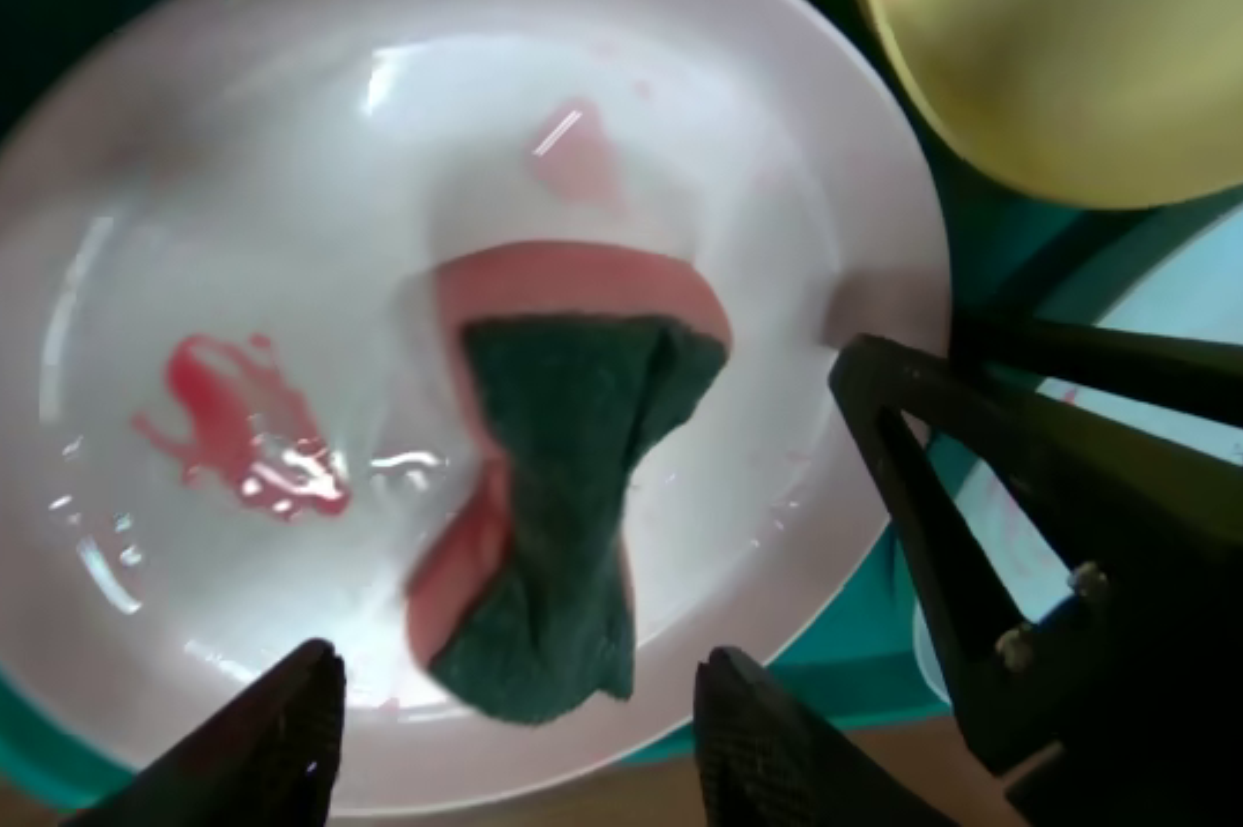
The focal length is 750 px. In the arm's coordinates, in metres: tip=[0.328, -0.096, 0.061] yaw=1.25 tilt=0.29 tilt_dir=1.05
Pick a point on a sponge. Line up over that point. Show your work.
Sponge: pixel (555, 516)
Spot straight below the gripper: (429, 428)
Error right in the picture ≈ 0.017 m
Error up in the picture ≈ -0.003 m
Picture right, in the arm's axes = (cos(yaw), sin(yaw)) = (cos(1.25), sin(1.25)) = (0.315, 0.949)
Picture up, in the arm's axes = (-sin(yaw), cos(yaw)) = (-0.949, 0.315)
Move = error right · picture right + error up · picture up = 0.017 · (0.315, 0.949) + (-0.003) · (-0.949, 0.315) = (0.008, 0.015) m
New position = tip + move = (0.328, -0.096) + (0.008, 0.015) = (0.336, -0.081) m
Distance to move = √(0.008² + 0.015²) = 0.017 m
Lined up already (within 0.02 m)? 0.017 < 0.02, so yes
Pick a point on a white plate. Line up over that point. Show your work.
White plate: pixel (84, 299)
Spot straight below the gripper: (429, 428)
Error right in the picture ≈ -0.053 m
Error up in the picture ≈ 0.034 m
Picture right, in the arm's axes = (cos(yaw), sin(yaw)) = (cos(1.25), sin(1.25)) = (0.315, 0.949)
Picture up, in the arm's axes = (-sin(yaw), cos(yaw)) = (-0.949, 0.315)
Move = error right · picture right + error up · picture up = -0.053 · (0.315, 0.949) + 0.034 · (-0.949, 0.315) = (-0.049, -0.040) m
New position = tip + move = (0.328, -0.096) + (-0.049, -0.040) = (0.279, -0.136) m
Distance to move = √((-0.049)² + (-0.040)²) = 0.063 m
Lined up already (within 0.02 m)? 0.063 ≥ 0.02, so no
